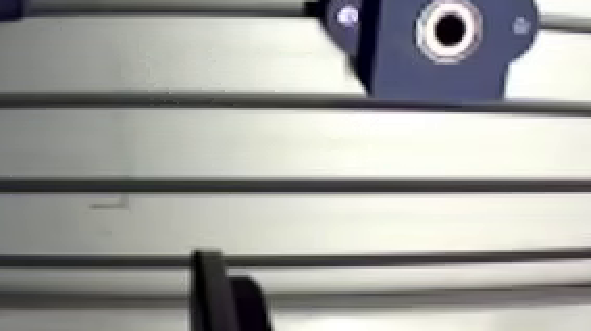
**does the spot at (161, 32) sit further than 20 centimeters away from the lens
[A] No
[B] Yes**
B

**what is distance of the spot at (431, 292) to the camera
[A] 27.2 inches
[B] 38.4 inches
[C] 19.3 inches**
C

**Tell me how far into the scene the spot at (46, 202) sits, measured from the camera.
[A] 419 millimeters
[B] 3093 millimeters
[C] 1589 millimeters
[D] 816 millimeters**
A

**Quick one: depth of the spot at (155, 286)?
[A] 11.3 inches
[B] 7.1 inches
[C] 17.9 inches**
C

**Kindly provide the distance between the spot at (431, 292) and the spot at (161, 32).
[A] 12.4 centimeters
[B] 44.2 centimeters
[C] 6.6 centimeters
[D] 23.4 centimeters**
D

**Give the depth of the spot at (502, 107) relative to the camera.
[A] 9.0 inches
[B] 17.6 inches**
B

